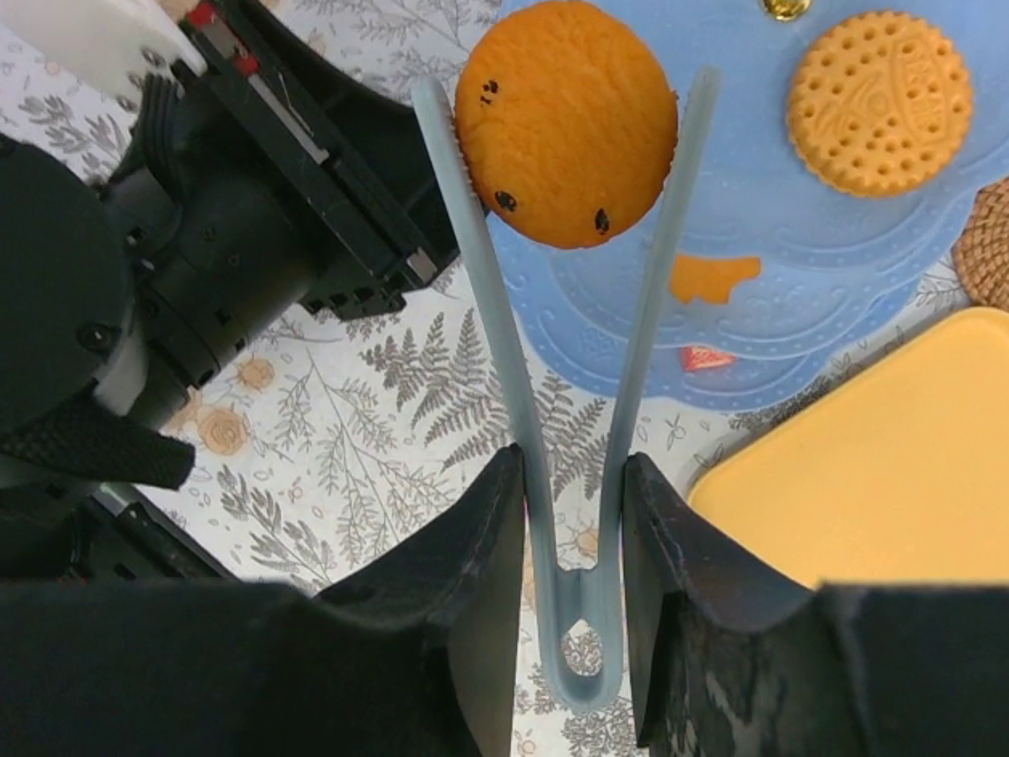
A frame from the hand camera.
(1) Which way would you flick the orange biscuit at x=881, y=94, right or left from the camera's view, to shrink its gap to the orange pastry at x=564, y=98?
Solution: left
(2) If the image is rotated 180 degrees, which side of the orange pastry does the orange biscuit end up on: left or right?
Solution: left
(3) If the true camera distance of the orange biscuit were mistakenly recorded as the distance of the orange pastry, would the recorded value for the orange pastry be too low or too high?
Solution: too high
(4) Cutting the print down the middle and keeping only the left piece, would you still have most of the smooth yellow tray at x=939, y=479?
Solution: no
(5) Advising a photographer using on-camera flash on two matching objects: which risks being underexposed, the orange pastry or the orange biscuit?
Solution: the orange biscuit
